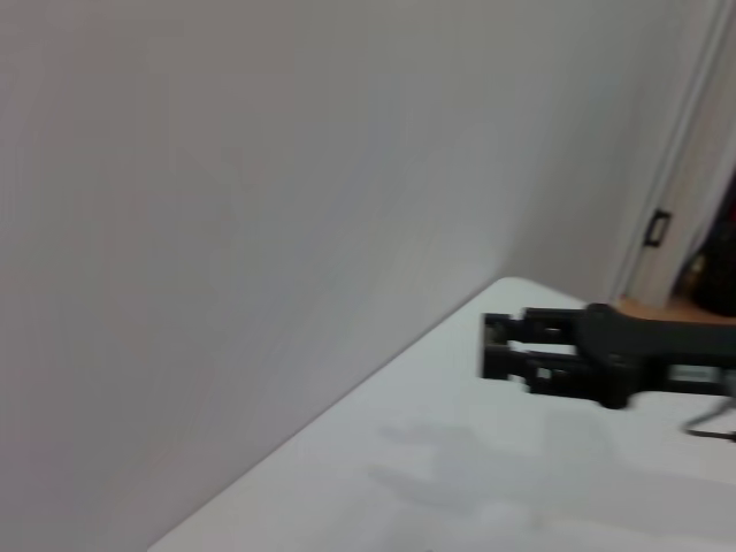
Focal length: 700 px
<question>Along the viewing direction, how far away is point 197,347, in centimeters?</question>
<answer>About 40.6 cm</answer>
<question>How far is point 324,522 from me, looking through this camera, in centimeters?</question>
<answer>About 48.0 cm</answer>
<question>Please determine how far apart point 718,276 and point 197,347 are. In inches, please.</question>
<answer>About 70.6 in</answer>
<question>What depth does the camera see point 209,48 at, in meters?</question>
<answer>About 0.328 m</answer>
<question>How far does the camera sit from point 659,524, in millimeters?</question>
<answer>About 513 mm</answer>
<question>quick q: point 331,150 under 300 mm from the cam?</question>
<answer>No</answer>
